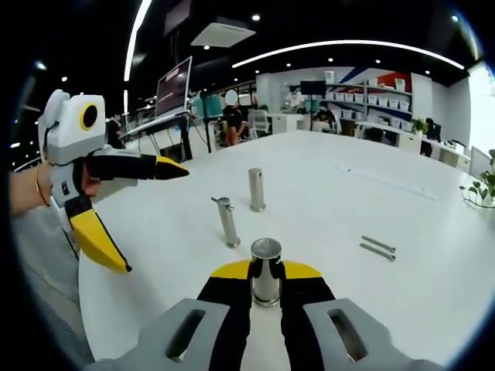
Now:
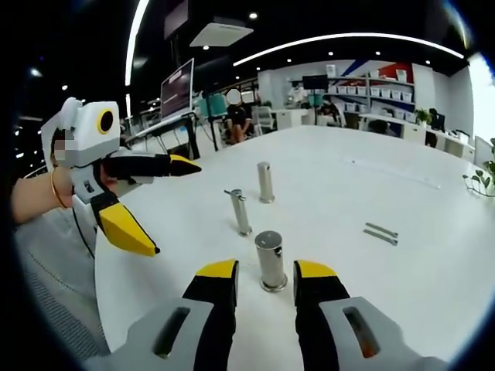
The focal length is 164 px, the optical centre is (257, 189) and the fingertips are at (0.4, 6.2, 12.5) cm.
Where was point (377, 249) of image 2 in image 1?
[374, 264]
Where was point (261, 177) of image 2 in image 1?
[252, 184]
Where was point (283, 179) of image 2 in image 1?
[276, 185]
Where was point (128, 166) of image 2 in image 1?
[111, 166]
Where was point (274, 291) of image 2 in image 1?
[267, 306]
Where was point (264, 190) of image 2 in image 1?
[255, 198]
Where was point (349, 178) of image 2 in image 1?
[344, 187]
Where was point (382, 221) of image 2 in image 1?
[379, 234]
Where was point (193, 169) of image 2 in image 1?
[180, 173]
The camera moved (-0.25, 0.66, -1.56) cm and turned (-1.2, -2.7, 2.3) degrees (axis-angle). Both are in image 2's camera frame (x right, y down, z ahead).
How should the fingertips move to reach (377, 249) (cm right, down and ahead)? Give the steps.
Same point in image 1: (374, 264)
Lens distortion: too large to triangulate
Depth ~ 14.6 cm
Right of the camera ~ 14.2 cm
Down from the camera ~ 7.1 cm
From the fingertips = (right, down, depth) - fingertips = (14.2, 7.1, 14.6) - (0.4, 6.2, 12.5) = (13.8, 0.9, 2.1) cm
Would closing now pinch that exact spot? no
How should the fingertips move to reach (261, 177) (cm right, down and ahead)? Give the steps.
Same point in image 1: (252, 184)
Lens distortion: small
With the camera's turn undone = (252, 184) rotated by (1.2, 2.7, -2.3) degrees = (259, 181)
Disparity in y = 181 - 177 = 4 px, too small to triangulate
Depth ~ 25.0 cm
Right of the camera = (x - centre x) * depth / focal length = (261 - 257) * 25.0 / 164 = 0.6 cm
Down from the camera = (y - centre y) * depth / focal length = (177 - 189) * 25.0 / 164 = -1.8 cm
From the fingertips = (right, down, depth) - fingertips = (0.6, -1.8, 25.0) - (0.4, 6.2, 12.5) = (0.2, -8.0, 12.5) cm
Would closing now pinch that exact spot? no
